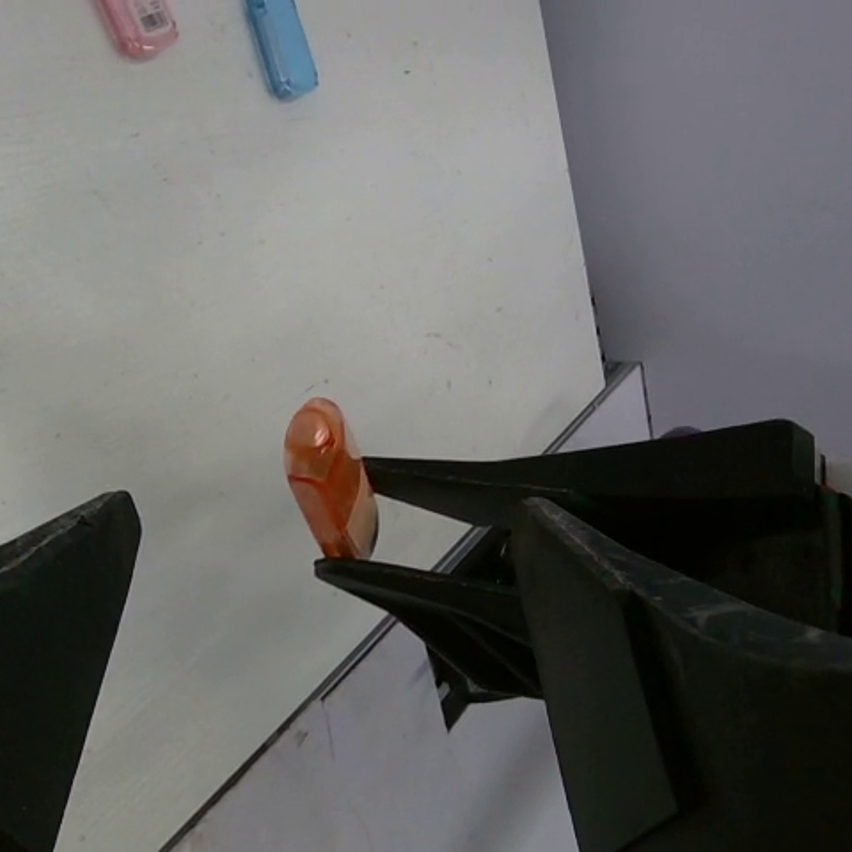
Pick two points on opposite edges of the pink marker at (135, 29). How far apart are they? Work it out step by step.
True span ≈ 2.7 cm
Endpoints: (110, 29), (176, 29)
Span in the image = 176 − 110 = 66 px
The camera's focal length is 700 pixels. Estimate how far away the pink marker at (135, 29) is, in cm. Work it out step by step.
Distance from the camera = focal length × true span ÷ span in the image = 700 × 2.7 ÷ 66 = 28.6 cm
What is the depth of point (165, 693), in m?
0.32
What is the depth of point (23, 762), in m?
0.10
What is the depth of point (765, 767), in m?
0.06
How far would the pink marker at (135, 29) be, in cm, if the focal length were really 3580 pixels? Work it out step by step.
Distance from the camera = focal length × true span ÷ span in the image = 3580 × 2.7 ÷ 66 = 146.5 cm
